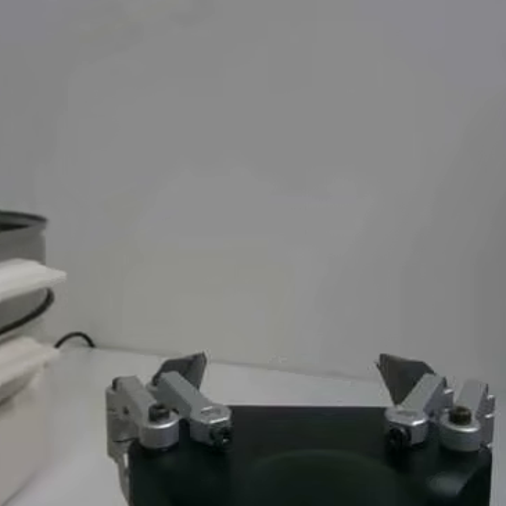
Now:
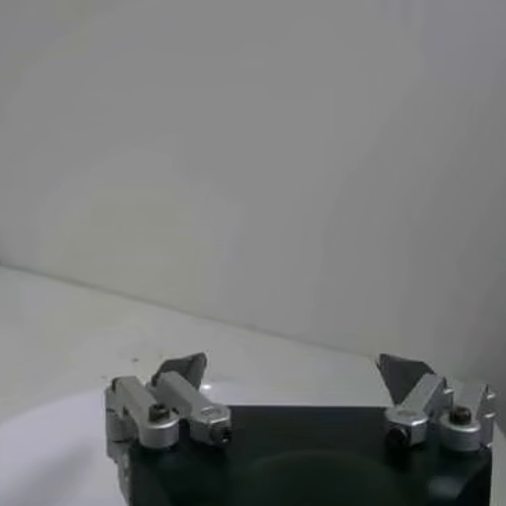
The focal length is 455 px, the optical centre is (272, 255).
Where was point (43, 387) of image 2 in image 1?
hidden
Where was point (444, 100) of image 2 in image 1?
[491, 143]
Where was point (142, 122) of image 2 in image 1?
[209, 204]
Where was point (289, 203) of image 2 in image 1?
[355, 258]
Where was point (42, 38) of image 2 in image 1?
[112, 143]
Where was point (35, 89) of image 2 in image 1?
[111, 188]
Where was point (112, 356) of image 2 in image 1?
hidden
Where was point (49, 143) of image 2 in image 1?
[129, 233]
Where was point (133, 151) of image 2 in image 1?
[205, 231]
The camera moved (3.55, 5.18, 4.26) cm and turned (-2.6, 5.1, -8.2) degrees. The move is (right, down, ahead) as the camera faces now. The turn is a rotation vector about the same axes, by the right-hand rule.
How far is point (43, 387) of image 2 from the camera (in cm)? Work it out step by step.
In image 1: hidden, so can't triangulate
Depth by eye ~ 36.5 cm
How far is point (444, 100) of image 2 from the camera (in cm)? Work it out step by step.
In image 1: (491, 143)
Lens distortion: small
With the camera's turn undone = (491, 143) rotated by (2.6, -5.1, 8.2) degrees = (460, 155)
Disparity in y = 155 - 100 = 55 px
Pixels from centre = 155 - 255 = -100 px
Depth = (focal length * move down - pixels from centre * move ahead) / disparity = (455 * 5.18 - (-100) * 4.26) / 55 = (2356.9 - (-426)) / 55 = 2782.9 / 55 = 50.6 cm
